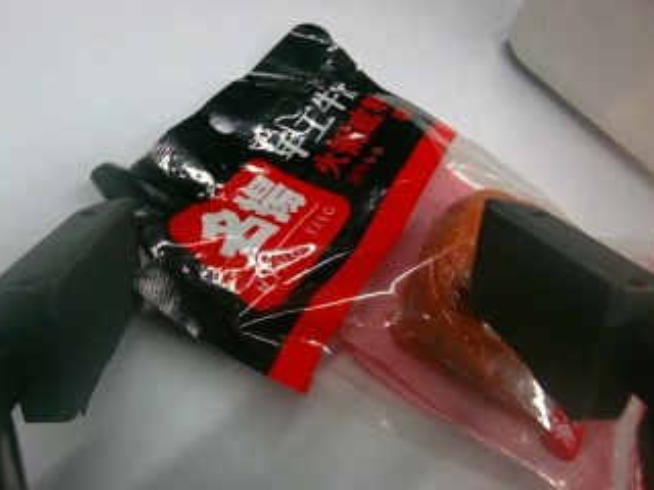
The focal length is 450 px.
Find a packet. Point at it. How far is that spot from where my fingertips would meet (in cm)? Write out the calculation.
Where the fingertips would meet: pixel (299, 226), depth: about 10.8 cm
Packet: pixel (299, 190), depth: about 11.9 cm
Forward = object depth - fingertip depth = 11.9 - 10.8 = 1.1 cm
Right of the fingertips: about 0.0 cm
Down from the fingertips: about -1.0 cm
Total distance = sqrt(forward^2 + right^2 + down^2) = sqrt(1.1^2 + 0.0^2 + (-1.0)^2) = 1.5 cm
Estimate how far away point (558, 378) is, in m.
0.071
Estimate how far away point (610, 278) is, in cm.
6.1
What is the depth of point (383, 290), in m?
0.103
